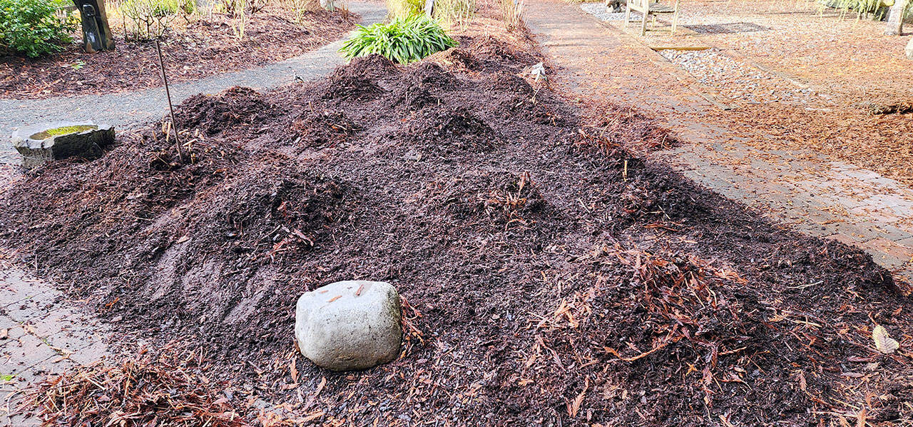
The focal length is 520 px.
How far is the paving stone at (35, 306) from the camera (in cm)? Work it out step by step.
Endpoints: (8, 316), (57, 297)
Real size ≈ 28.6 cm
Apparent size = √((57 - 8)² + (316 - 297)²) = 53 px
Depth = focal length × real size / apparent size = 520 × 28.6 / 53 = 280.6 cm
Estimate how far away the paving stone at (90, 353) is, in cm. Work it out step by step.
Endpoints: (74, 362), (105, 344)
Real size ≈ 16.9 cm
Apparent size = √((105 - 74)² + (362 - 344)²) = 36 px
Depth = focal length × real size / apparent size = 520 × 16.9 / 36 = 244.1 cm
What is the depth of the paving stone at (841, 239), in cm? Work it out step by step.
Endpoints: (828, 235), (858, 245)
Real size ≈ 20.6 cm
Apparent size = √((858 - 828)² + (245 - 235)²) = 32 px
Depth = focal length × real size / apparent size = 520 × 20.6 / 32 = 334.8 cm
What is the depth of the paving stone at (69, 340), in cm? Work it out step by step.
Endpoints: (41, 338), (105, 348)
Real size ≈ 31.9 cm
Apparent size = √((105 - 41)² + (348 - 338)²) = 65 px
Depth = focal length × real size / apparent size = 520 × 31.9 / 65 = 255.2 cm
